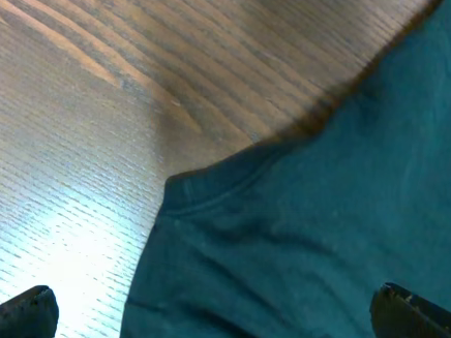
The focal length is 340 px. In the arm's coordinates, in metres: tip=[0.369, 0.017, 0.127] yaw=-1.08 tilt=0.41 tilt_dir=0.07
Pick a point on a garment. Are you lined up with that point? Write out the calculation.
Garment: pixel (397, 202)
Going straight down, the gripper lands at: (179, 215)
Offset right in the image ≈ 0.161 m
Offset up in the image ≈ 0.007 m
Image right, in the arm's axes = (cos(yaw), sin(yaw)) = (cos(-1.08), sin(-1.08)) = (0.471, -0.882)
Image up, in the arm's axes = (-sin(yaw), cos(yaw)) = (0.882, 0.471)
Move = offset right × image right + offset up × image up = 0.161 × (0.471, -0.882) + 0.007 × (0.882, 0.471) = (0.082, -0.139) m
Target = tip + move = (0.369, 0.017) + (0.082, -0.139) = (0.451, -0.122) m
Distance to move = √(0.082² + (-0.139)²) = 0.161 m
Lined up (within 0.02 m)? 0.161 ≥ 0.02, so no
